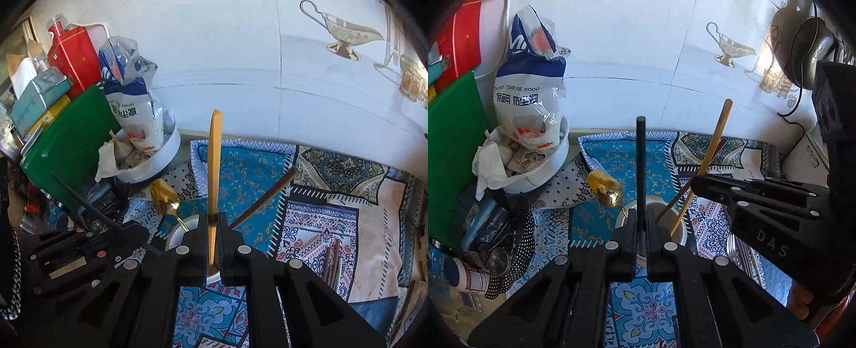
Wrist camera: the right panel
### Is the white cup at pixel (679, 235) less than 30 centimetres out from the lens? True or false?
True.

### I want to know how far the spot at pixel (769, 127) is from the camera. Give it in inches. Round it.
15 inches.

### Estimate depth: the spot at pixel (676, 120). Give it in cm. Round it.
37 centimetres.

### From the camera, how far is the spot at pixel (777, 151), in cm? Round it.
44 centimetres.

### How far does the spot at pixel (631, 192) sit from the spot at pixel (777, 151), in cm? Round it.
53 centimetres.

